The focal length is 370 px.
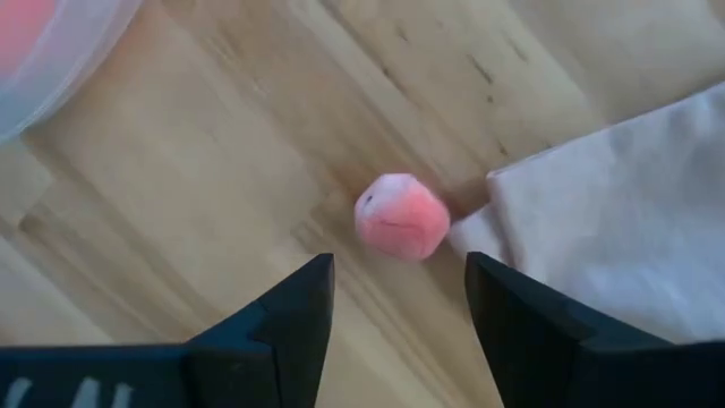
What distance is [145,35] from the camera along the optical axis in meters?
0.13

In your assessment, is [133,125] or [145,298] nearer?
[133,125]

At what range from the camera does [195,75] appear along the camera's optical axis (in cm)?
13.4

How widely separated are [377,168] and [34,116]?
0.439 feet

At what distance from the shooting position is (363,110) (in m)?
0.13

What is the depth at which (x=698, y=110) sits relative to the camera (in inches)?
4.61

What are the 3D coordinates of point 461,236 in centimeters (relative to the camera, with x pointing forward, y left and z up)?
(14.2, -3.6, -1.1)

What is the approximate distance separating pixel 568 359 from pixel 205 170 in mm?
134

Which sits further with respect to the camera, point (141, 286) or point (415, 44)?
point (141, 286)

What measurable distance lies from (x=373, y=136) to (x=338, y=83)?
2.3 centimetres

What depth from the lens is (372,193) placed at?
0.430ft

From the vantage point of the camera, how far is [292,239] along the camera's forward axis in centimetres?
14.9

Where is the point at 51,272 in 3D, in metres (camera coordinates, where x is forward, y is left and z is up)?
(0.162, 0.140, -0.029)

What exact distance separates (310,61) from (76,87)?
0.09 m

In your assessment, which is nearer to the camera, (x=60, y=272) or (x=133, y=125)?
(x=133, y=125)

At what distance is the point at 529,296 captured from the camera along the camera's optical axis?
0.08m

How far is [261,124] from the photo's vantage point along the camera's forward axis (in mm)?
137

